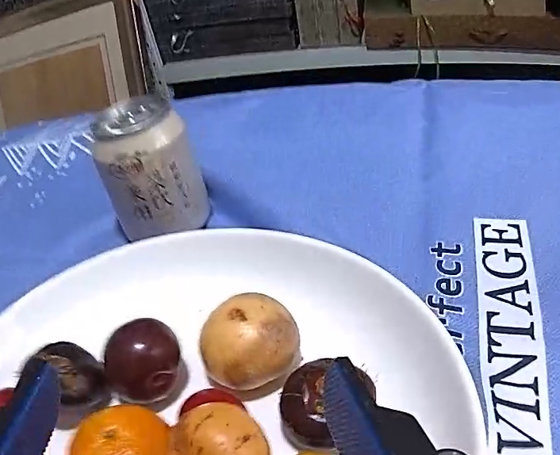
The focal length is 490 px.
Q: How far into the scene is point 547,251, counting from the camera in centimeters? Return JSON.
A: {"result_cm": 26}
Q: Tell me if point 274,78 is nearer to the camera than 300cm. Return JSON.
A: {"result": true}
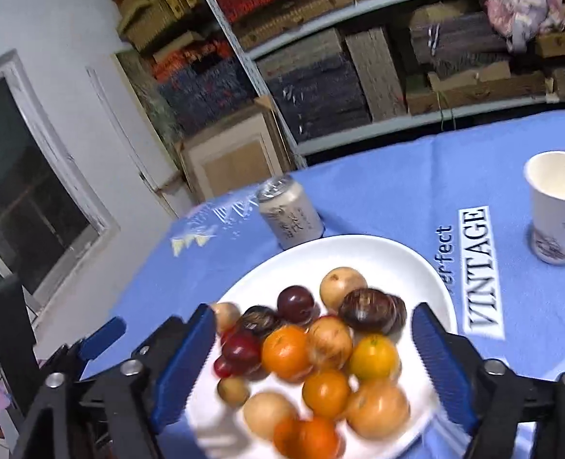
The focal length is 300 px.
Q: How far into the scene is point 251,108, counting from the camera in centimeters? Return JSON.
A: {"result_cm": 128}
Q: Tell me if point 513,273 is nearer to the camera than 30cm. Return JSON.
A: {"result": true}
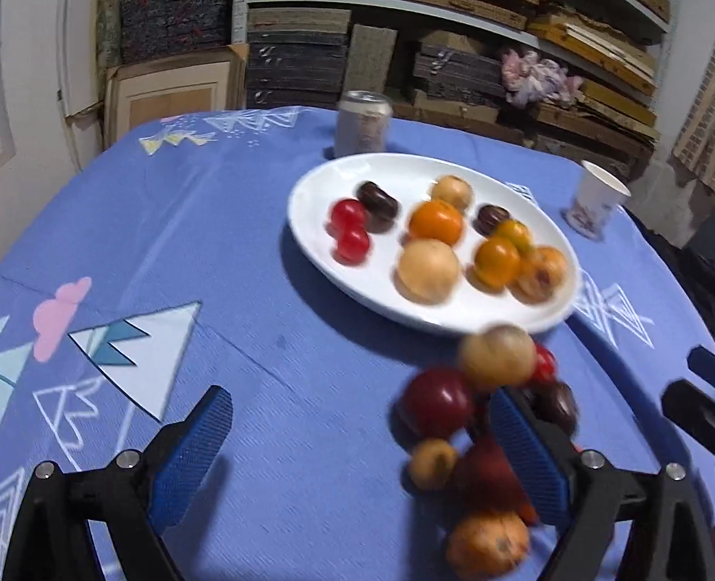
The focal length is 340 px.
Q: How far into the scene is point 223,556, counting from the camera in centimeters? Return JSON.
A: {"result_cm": 11}
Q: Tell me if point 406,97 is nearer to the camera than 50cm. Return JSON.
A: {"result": false}
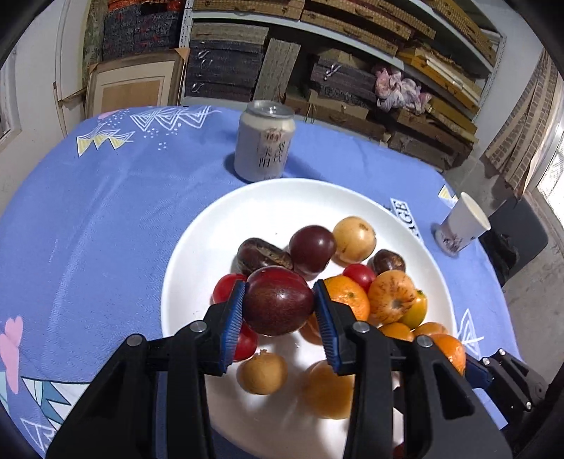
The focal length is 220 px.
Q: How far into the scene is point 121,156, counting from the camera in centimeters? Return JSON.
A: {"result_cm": 24}
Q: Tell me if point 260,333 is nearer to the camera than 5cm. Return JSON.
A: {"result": false}
